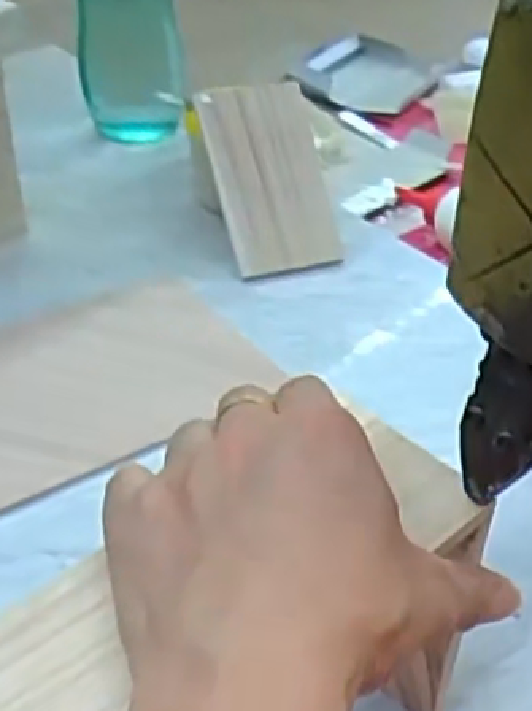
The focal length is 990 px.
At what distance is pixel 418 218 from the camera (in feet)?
2.573

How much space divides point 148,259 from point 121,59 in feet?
0.692

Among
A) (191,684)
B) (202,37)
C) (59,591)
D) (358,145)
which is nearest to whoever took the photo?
(191,684)

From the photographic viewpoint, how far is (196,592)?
24.9 cm

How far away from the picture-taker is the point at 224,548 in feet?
0.847

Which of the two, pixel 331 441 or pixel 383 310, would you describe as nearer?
pixel 331 441

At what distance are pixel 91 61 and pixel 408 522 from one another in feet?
1.954

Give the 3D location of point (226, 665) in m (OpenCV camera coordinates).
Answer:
(-0.009, 0.069, 0.218)

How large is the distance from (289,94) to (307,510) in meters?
0.484

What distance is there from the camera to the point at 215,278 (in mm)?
667

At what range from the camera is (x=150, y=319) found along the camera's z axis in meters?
0.633

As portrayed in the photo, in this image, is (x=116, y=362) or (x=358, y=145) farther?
(x=358, y=145)

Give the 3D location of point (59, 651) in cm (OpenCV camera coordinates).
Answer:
(-5.9, 8.4, 28.3)

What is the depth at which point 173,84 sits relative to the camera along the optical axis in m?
0.840

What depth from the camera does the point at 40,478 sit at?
20.25 inches

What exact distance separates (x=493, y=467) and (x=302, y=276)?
379 millimetres

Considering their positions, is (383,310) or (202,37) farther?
(202,37)

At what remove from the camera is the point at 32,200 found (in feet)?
2.440

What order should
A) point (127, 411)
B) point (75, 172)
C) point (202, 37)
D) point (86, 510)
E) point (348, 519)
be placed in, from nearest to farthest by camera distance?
1. point (348, 519)
2. point (86, 510)
3. point (127, 411)
4. point (75, 172)
5. point (202, 37)

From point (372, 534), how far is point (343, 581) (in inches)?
0.94

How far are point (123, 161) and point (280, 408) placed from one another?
531 mm

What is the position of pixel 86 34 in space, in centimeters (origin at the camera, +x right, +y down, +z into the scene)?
(-13.4, -24.2, 80.8)

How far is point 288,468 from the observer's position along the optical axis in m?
0.284
